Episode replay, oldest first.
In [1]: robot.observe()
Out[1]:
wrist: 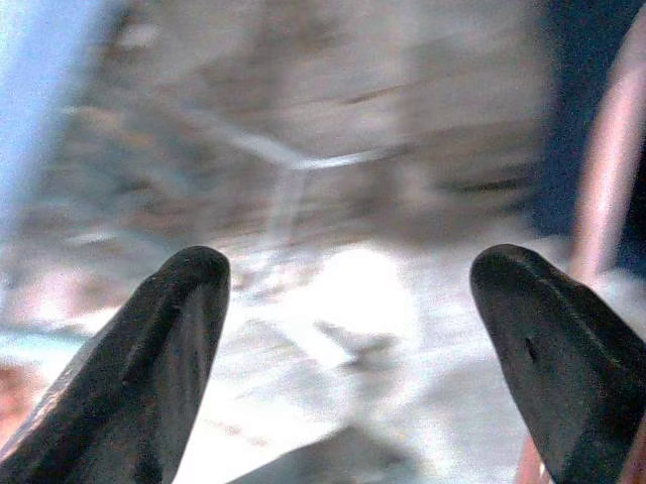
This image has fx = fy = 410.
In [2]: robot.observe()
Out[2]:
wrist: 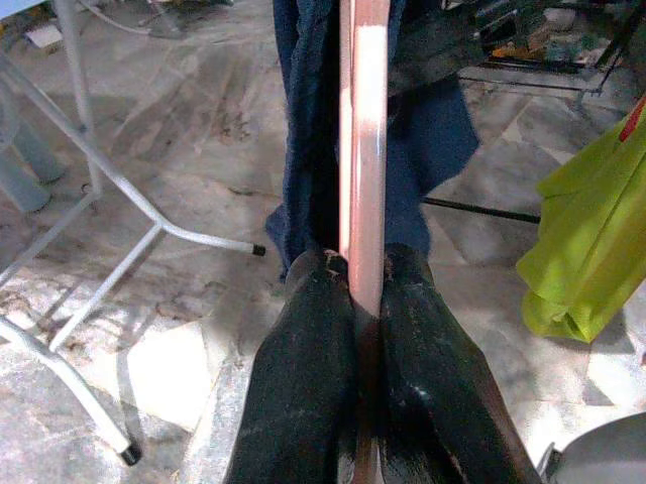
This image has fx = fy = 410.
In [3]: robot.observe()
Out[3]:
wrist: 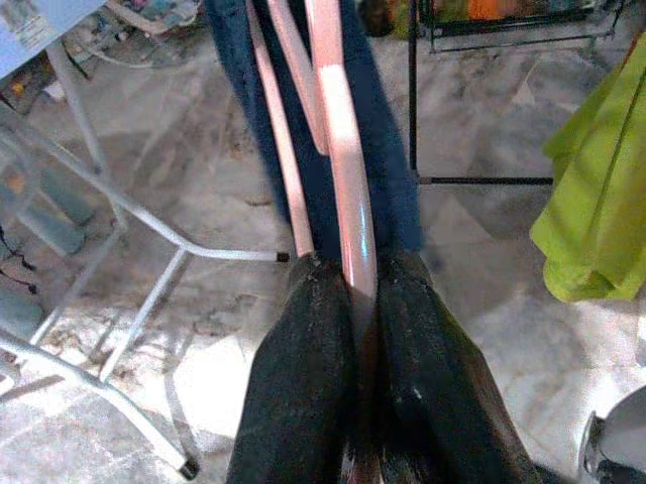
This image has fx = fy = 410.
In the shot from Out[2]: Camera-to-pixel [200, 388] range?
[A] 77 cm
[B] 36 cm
[A] 77 cm

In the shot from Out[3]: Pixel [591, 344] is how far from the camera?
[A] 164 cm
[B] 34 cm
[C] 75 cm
[C] 75 cm

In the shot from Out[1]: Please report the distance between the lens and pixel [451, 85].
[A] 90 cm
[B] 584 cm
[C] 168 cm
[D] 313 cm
[A] 90 cm

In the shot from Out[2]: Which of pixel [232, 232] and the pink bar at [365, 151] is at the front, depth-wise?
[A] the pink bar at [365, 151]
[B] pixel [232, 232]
[A] the pink bar at [365, 151]

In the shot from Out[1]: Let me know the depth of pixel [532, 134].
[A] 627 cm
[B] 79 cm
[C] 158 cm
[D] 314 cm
[B] 79 cm

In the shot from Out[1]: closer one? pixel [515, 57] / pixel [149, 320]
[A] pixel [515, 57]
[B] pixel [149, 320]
[B] pixel [149, 320]

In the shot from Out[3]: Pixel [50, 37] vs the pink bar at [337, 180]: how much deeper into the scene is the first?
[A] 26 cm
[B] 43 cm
[A] 26 cm

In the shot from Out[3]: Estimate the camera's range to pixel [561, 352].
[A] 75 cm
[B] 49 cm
[A] 75 cm

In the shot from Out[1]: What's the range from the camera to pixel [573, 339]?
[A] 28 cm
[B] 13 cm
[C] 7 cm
[C] 7 cm

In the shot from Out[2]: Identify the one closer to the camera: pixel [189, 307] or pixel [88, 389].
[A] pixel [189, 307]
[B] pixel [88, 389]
[B] pixel [88, 389]

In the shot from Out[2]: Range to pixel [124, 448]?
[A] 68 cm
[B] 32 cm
[A] 68 cm

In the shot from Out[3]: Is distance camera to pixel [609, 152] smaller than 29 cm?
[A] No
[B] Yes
[A] No

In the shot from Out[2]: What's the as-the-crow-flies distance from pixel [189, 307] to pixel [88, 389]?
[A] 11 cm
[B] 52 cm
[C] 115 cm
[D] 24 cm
[D] 24 cm

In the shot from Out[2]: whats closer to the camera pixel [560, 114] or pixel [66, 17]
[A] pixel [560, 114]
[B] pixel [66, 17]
[B] pixel [66, 17]

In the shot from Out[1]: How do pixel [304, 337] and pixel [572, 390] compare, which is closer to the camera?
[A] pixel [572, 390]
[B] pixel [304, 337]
[A] pixel [572, 390]

